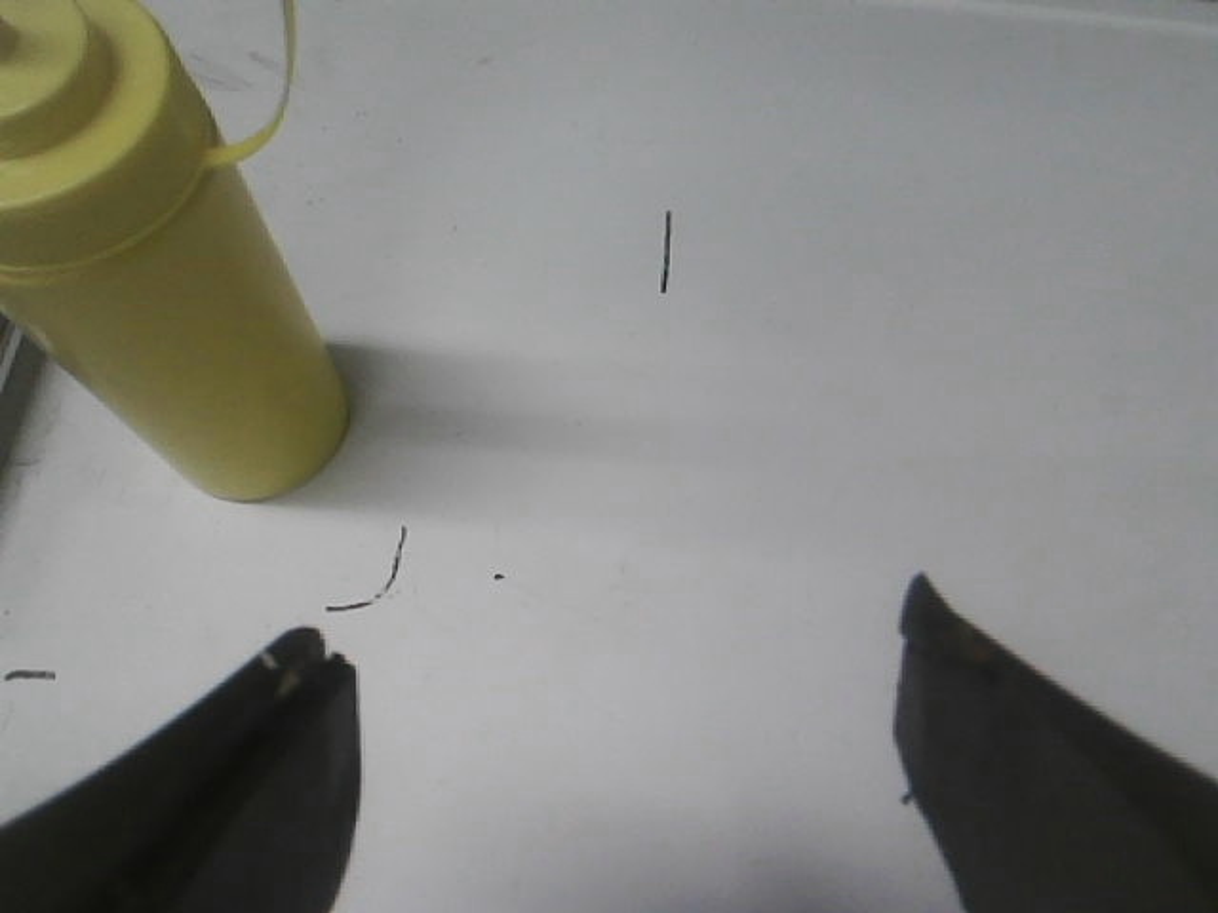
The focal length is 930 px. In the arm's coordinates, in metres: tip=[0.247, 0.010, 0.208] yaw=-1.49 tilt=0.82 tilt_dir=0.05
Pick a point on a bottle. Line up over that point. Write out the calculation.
Bottle: at (141, 267)
Where the gripper would land: (610, 817)
Error right in the picture ~ -0.099 m
Error up in the picture ~ 0.099 m
Picture right, in the arm's axes = (cos(yaw), sin(yaw)) = (cos(-1.49), sin(-1.49)) = (0.081, -0.997)
Picture up, in the arm's axes = (-sin(yaw), cos(yaw)) = (0.997, 0.081)
Move = error right * picture right + error up * picture up = -0.099 * (0.081, -0.997) + 0.099 * (0.997, 0.081) = (0.091, 0.107) m
Target = tip + move = (0.247, 0.010) + (0.091, 0.107) = (0.338, 0.117) m
Length of the move = sqrt(0.091**2 + 0.107**2) = 0.140 m
Lined up to begin with (within 0.02 m)? 0.140 >= 0.02, so no
